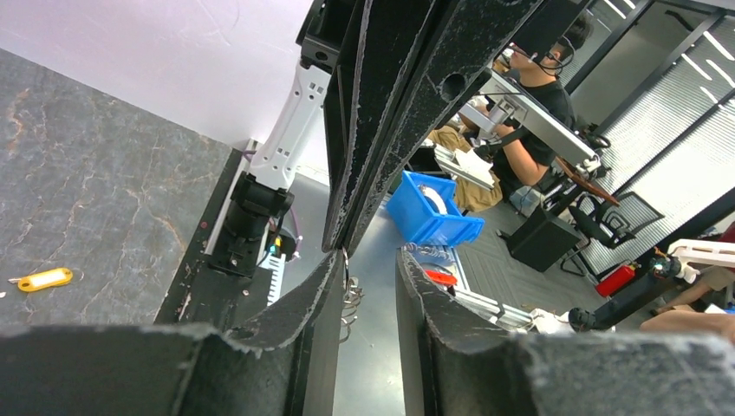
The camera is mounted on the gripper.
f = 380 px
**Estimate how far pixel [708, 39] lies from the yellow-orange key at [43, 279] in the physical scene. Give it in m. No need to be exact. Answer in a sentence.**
The distance is about 5.2 m.

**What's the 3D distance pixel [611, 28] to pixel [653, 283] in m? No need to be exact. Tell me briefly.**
Around 4.9 m, point to point.

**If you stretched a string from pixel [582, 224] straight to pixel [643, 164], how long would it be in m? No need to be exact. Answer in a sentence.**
The distance is about 1.0 m.

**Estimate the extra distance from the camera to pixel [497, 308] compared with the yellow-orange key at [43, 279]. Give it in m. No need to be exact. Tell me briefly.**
Estimated 0.4 m.

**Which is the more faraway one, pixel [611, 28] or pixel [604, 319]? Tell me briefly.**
Pixel [611, 28], I'd say.

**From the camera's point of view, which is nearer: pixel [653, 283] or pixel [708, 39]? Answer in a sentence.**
Pixel [653, 283] is nearer the lens.

